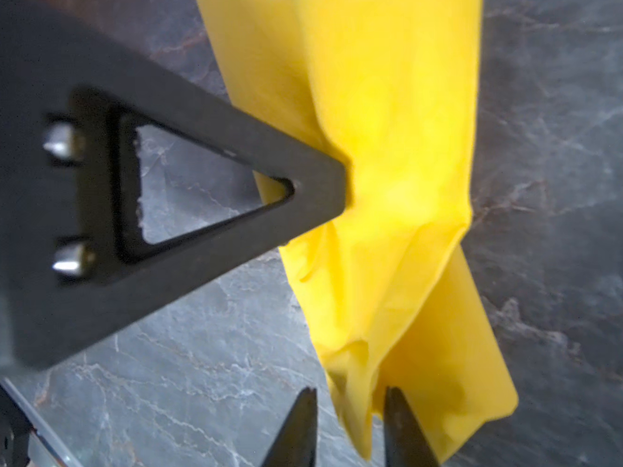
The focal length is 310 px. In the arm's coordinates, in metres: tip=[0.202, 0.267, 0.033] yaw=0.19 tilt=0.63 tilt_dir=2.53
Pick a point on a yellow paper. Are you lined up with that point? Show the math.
Yellow paper: pixel (349, 57)
Going straight down, the gripper lands at: (350, 399)
Error right in the picture ≈ 0.002 m
Error up in the picture ≈ 0.094 m
Picture right, in the arm's axes = (cos(yaw), sin(yaw)) = (cos(0.19), sin(0.19)) = (0.982, 0.189)
Picture up, in the arm's axes = (-sin(yaw), cos(yaw)) = (-0.189, 0.982)
Move = error right × picture right + error up × picture up = 0.002 × (0.982, 0.189) + 0.094 × (-0.189, 0.982) = (-0.016, 0.093) m
New position = tip + move = (0.202, 0.267) + (-0.016, 0.093) = (0.186, 0.360) m
Distance to move = √((-0.016)² + 0.093²) = 0.094 m
Lined up (within 0.02 m)? 0.094 ≥ 0.02, so no
